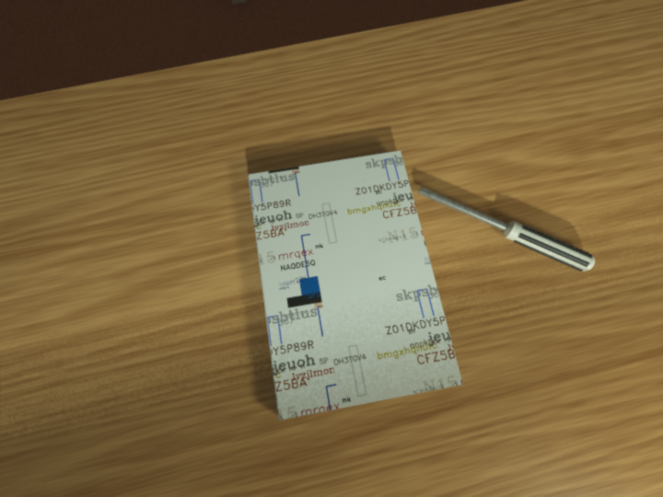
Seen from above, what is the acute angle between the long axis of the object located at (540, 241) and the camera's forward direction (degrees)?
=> 64 deg
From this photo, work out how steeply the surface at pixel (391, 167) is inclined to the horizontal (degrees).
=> 0 deg
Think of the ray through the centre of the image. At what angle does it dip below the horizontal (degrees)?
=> 73 deg
